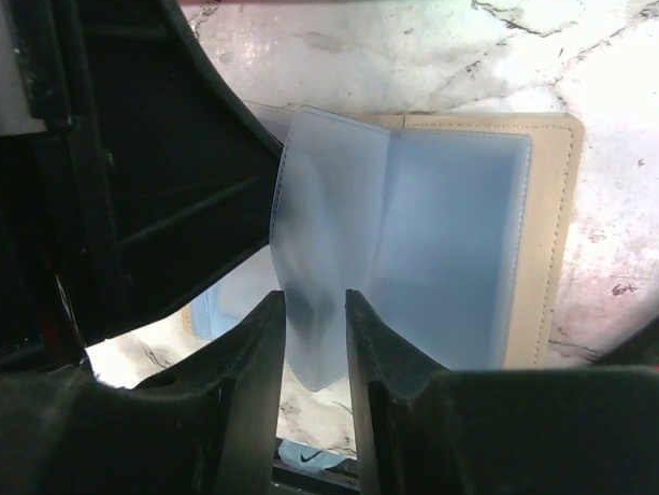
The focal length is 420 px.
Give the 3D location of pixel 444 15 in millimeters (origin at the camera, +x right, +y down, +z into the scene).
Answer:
(39, -78, 140)

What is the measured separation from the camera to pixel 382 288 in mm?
166

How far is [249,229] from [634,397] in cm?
10.6

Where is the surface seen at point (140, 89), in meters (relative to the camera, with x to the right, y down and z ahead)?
(-0.037, -0.031, 0.082)

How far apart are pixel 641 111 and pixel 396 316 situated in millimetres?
108

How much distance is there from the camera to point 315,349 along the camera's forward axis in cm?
16.7

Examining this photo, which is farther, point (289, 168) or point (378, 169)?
point (378, 169)

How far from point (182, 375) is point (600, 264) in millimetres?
143

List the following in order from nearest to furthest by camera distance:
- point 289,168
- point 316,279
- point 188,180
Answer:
point 188,180, point 289,168, point 316,279

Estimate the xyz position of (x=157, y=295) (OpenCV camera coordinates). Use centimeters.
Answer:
(-4.2, 1.2, 10.2)

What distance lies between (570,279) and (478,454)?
5.68 inches

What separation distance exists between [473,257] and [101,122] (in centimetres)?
12.6

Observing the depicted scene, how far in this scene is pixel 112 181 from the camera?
0.086 m

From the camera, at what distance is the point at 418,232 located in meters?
0.157

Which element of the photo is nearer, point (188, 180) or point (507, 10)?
point (188, 180)

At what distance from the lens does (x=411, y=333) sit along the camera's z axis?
167 mm

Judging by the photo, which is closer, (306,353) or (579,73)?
(579,73)

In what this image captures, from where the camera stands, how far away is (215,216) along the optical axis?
112mm

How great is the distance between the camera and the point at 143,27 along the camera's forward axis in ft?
0.244

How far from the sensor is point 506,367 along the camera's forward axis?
0.549ft

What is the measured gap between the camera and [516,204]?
0.148m

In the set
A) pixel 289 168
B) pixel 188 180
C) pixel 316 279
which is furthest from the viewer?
pixel 316 279

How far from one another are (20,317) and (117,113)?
40mm
